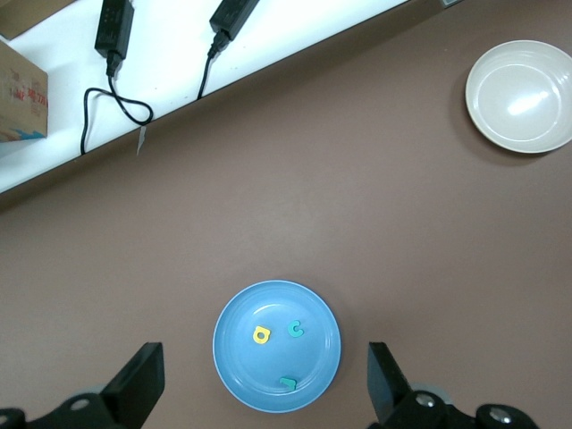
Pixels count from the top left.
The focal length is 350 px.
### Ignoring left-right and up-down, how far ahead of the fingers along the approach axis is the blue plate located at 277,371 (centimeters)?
That'd be 36.0 centimeters.

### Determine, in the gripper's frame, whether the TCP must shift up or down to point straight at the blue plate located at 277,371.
Go down.

